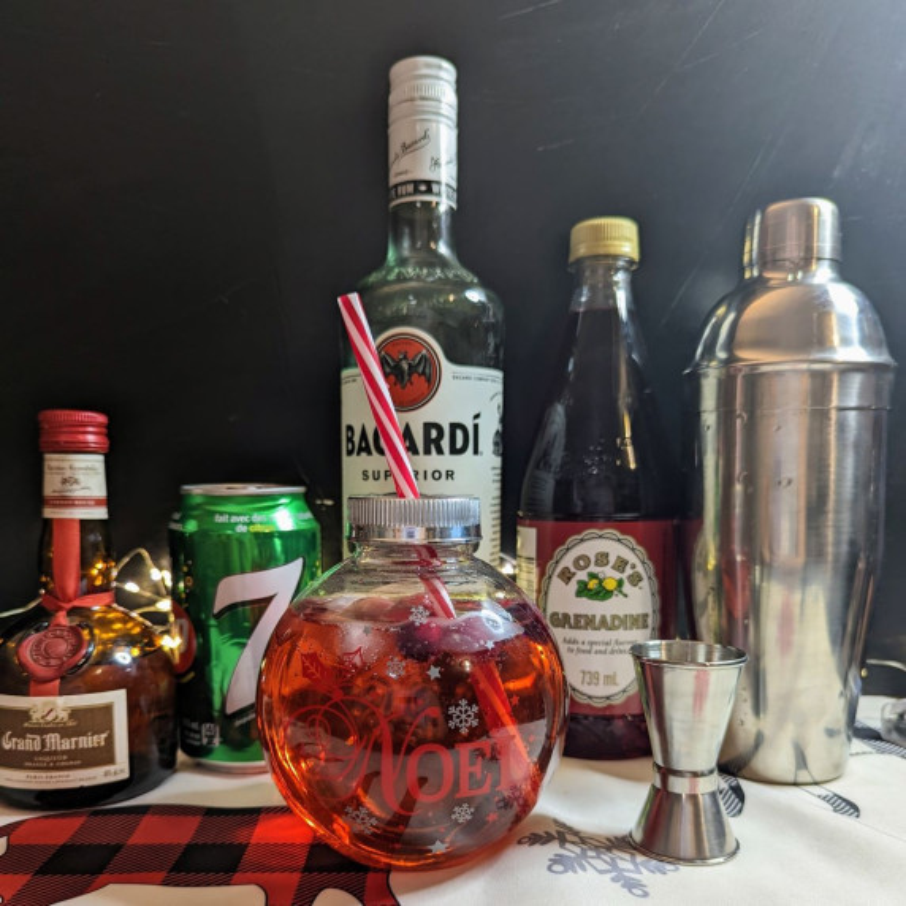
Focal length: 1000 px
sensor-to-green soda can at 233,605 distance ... 42.6cm
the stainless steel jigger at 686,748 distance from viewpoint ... 35.9cm
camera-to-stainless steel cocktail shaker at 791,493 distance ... 41.3cm
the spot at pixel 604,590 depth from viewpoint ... 43.9cm
